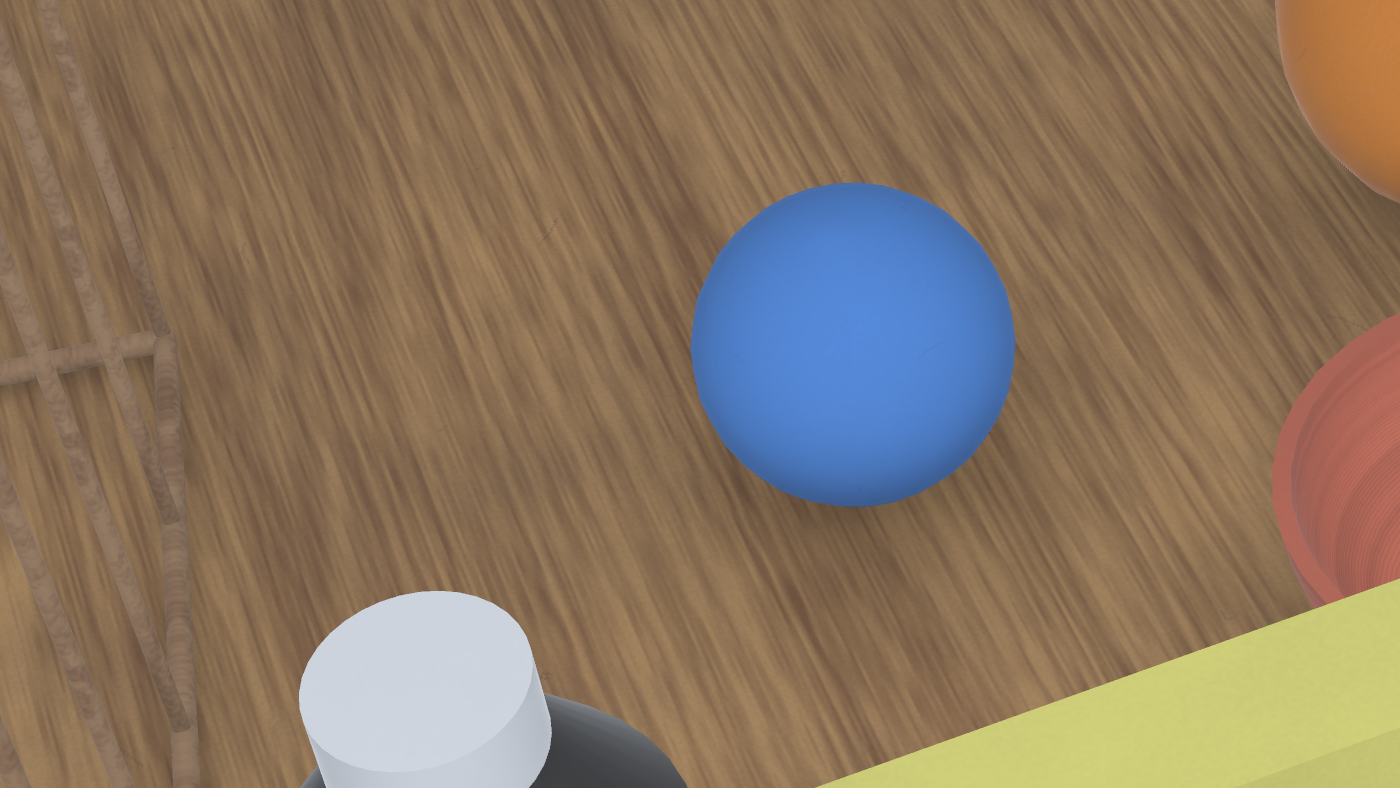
> Is point column 862, row 456 nearer to the point the photo was taken from than point column 497, row 773?
no
> If you stretched a string from the ball @ column 853, row 345 straight to point column 925, row 403, how long would it be? In millimetres, please.
16 mm
> How far from the camera would you say the ball @ column 853, row 345 is? In millimetres, please.
638 mm
> how far apart point column 381, row 740 and point column 862, row 456
In millimetres, please.
175 mm
> Can you tell me which is farther away, point column 381, row 740 or point column 925, row 403?
point column 925, row 403
